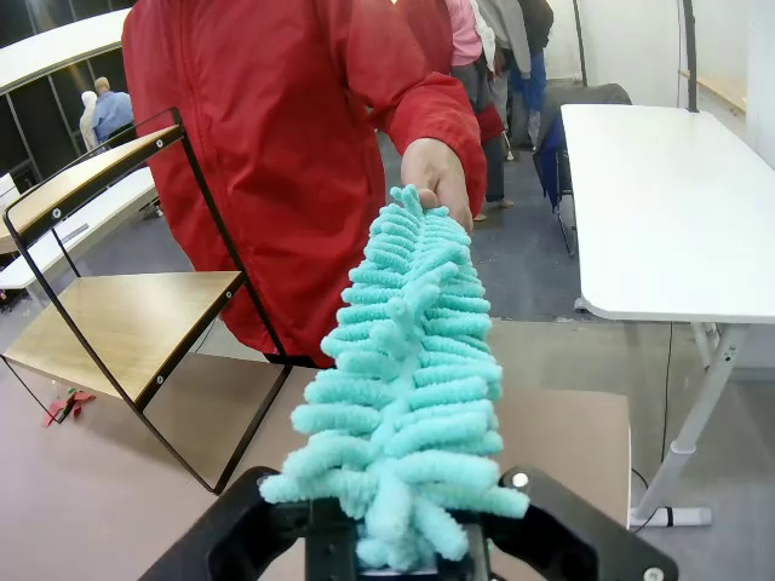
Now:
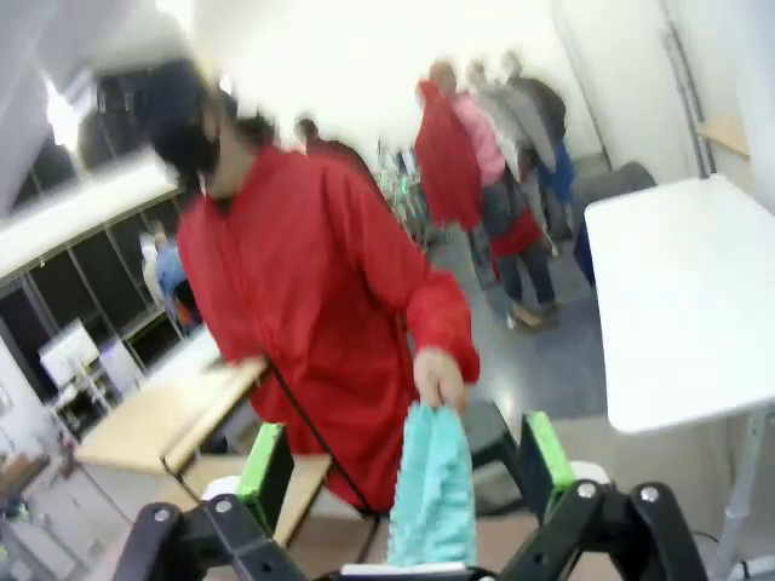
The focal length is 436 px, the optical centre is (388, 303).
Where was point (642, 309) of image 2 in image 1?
[621, 197]
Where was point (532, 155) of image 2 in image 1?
[508, 56]
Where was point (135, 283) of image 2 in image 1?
[70, 132]
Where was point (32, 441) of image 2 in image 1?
out of view
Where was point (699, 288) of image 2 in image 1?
[685, 195]
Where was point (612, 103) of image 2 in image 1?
[602, 30]
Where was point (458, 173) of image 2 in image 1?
[430, 48]
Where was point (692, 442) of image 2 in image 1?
[625, 370]
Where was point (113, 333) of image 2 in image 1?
[41, 184]
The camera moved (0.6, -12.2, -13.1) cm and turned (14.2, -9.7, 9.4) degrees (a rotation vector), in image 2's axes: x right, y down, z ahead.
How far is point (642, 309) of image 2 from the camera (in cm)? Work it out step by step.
In image 1: (621, 197)
Lens distortion: too large to triangulate
Estimated depth ≈ 84.1 cm
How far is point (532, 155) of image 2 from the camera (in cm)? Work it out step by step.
In image 1: (508, 56)
Lens distortion: too large to triangulate
Estimated depth ≈ 316.9 cm
